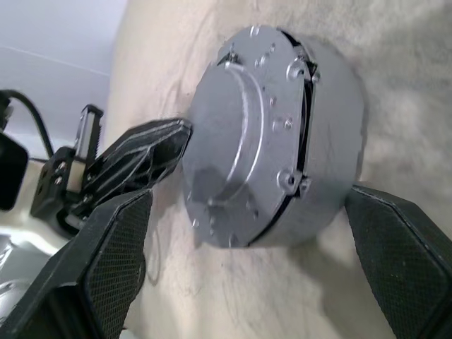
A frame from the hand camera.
- far object the point at (206, 310) vs the round motor housing at (335, 134): The point at (206, 310)
- the point at (52, 180) vs the point at (320, 130) depth delta: 0.063 meters
- Distance (the round motor housing at (335, 134), the point at (188, 53)): 0.196 meters
- closest between the point at (186, 152) and the point at (370, 110): The point at (370, 110)
- farther one between the point at (290, 160) and the point at (188, 53): The point at (188, 53)
- Distance (the point at (320, 130), the point at (370, 110)): 0.028 meters
